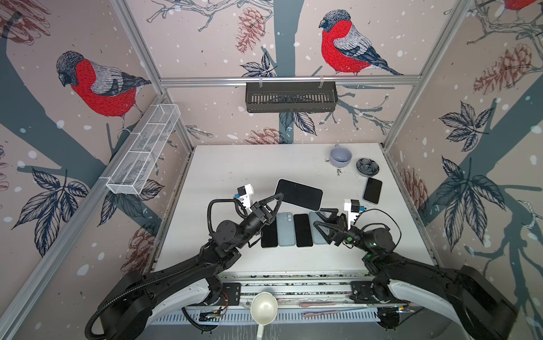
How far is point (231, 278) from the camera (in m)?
0.807
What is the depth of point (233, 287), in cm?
75.6
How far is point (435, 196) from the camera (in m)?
0.880
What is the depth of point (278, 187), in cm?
66.3
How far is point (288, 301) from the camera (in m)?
0.729
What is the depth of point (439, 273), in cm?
48.8
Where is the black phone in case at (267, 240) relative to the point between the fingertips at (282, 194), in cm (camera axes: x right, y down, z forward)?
-5.6, 22.8, 21.3
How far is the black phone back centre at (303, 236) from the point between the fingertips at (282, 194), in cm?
32.7
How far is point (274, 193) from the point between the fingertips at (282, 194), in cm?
2.4
